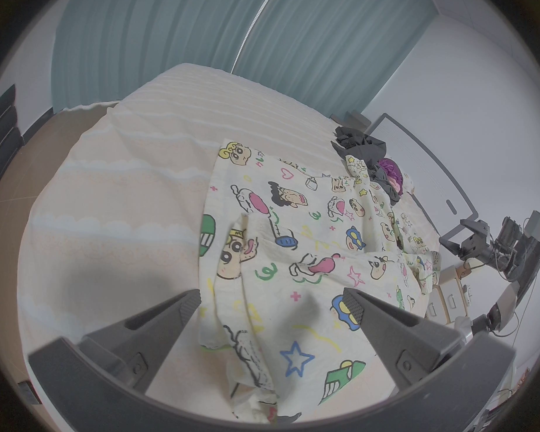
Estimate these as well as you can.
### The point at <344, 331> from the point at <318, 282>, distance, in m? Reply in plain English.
They're about 0.048m apart.

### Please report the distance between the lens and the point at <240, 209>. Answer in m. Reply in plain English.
0.152m, roughly.

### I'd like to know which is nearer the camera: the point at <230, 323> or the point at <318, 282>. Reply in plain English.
Going with the point at <230, 323>.

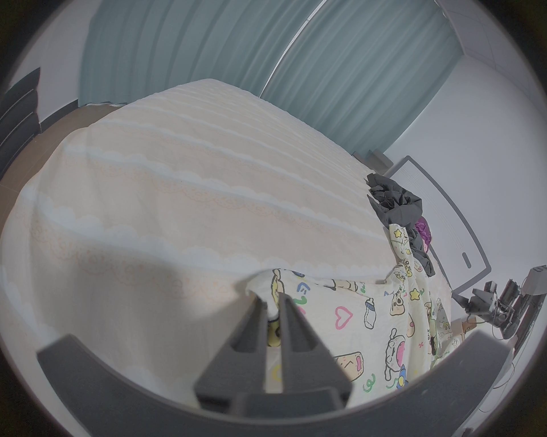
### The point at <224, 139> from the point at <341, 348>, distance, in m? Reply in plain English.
They're about 0.281m apart.

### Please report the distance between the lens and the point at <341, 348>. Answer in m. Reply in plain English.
0.087m, roughly.

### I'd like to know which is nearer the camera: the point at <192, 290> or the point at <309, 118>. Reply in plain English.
Going with the point at <192, 290>.

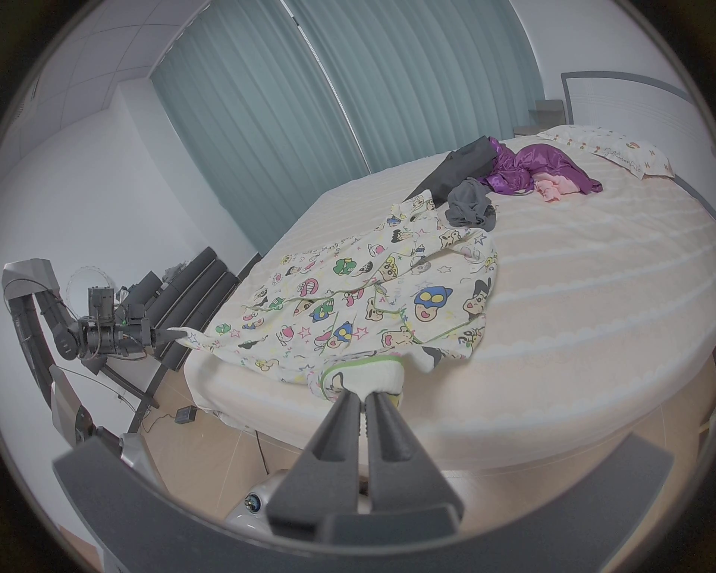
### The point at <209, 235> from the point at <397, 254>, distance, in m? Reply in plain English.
They're about 2.223m apart.

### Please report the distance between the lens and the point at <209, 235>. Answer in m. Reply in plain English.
1.731m, roughly.

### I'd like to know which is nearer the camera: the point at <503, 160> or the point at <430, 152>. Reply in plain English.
Going with the point at <503, 160>.

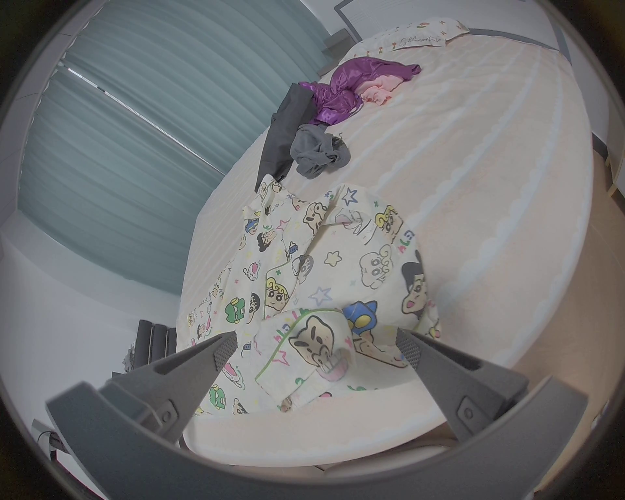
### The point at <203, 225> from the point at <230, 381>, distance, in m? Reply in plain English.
They're about 0.881m apart.

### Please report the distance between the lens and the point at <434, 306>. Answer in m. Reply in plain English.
0.118m, roughly.

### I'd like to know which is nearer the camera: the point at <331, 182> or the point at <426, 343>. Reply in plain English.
Going with the point at <426, 343>.

